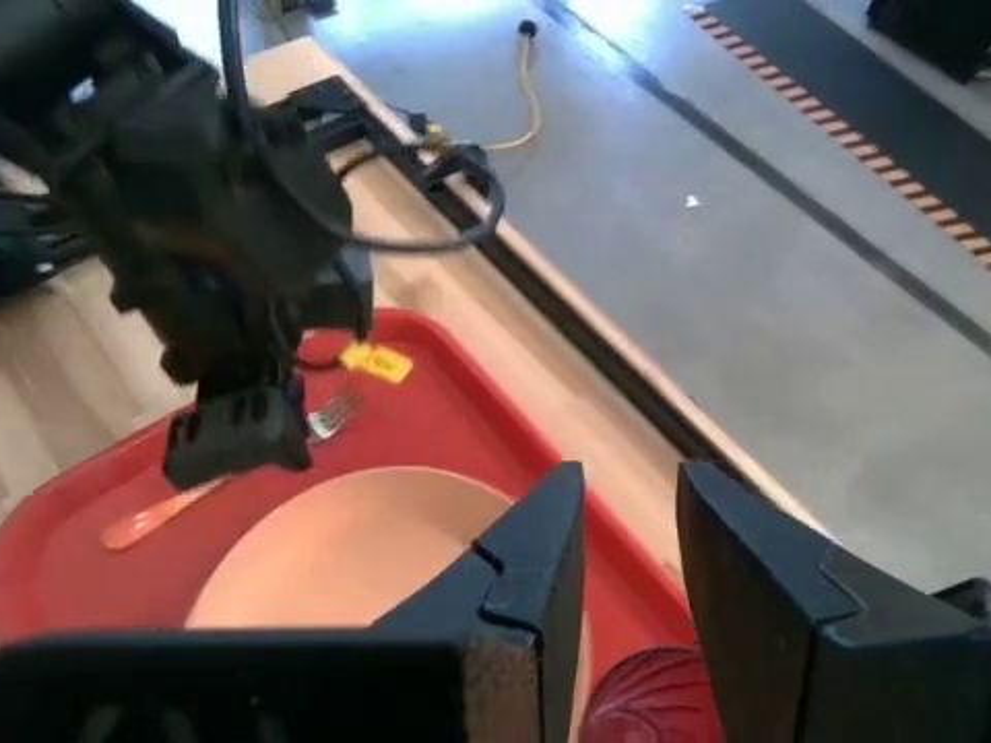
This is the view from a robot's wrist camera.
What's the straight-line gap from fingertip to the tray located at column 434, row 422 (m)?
~0.449 m
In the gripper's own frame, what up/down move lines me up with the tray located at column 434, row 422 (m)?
down 0.172 m
